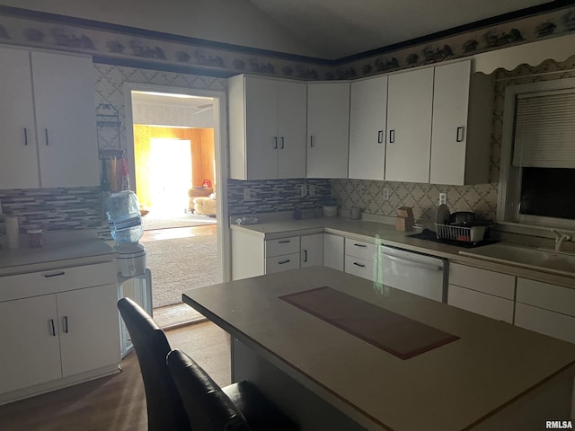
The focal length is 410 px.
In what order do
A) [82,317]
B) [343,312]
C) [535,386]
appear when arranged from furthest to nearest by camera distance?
[82,317] > [343,312] > [535,386]

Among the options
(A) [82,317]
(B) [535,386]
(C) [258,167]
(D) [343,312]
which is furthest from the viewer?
(C) [258,167]

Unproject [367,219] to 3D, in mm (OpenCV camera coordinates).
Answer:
(814, 41, 4219)

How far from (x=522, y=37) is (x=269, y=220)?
2.60 m

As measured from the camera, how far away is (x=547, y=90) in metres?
2.84

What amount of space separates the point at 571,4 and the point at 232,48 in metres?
2.60

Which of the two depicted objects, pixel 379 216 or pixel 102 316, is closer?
pixel 102 316

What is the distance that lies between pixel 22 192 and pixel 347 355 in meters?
2.77

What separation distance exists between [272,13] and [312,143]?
125cm

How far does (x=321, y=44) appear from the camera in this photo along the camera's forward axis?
4160mm

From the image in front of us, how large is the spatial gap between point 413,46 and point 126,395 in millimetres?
3580

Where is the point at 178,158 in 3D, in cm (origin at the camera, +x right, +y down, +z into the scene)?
(-328, -171, 1237)

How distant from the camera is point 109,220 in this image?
332cm

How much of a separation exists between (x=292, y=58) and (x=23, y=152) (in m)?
2.57

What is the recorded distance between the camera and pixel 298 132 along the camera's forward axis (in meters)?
3.99

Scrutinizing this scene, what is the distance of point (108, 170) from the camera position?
128 inches

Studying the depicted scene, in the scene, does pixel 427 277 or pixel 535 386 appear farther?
pixel 427 277

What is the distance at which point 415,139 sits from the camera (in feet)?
11.0

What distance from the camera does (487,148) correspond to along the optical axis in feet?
10.3

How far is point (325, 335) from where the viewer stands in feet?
4.88

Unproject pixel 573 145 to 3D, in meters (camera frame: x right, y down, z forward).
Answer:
(1.93, -0.47, 2.78)

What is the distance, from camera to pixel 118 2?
10.4 ft

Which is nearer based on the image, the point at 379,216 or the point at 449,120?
the point at 449,120
